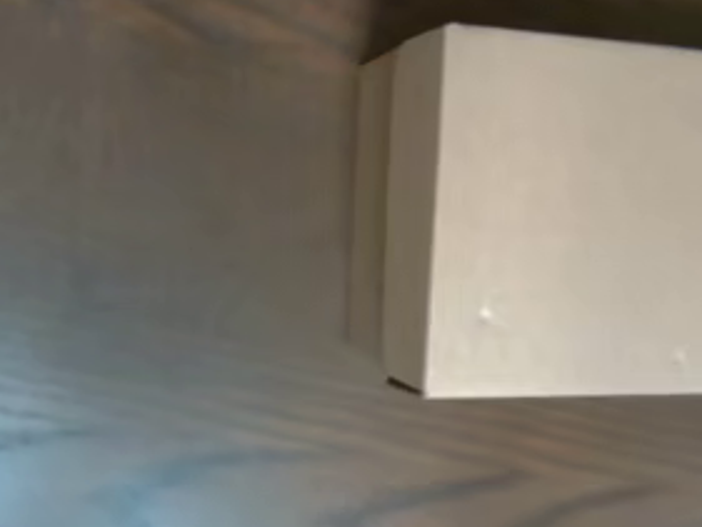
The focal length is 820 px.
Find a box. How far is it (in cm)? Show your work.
Pixel: (610, 196)
Endpoints: (588, 394), (623, 43)
Size in the image = sqrt((623 - 588)^2 + (394 - 43)^2) = 353 px
Real size: about 13.3 cm
Distance from the camera = focal length * real size / size in the image = 820 * 13.3 / 353 = 30.9 cm
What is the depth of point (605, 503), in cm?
44.2
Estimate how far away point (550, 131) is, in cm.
29.7
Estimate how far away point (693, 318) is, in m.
0.32
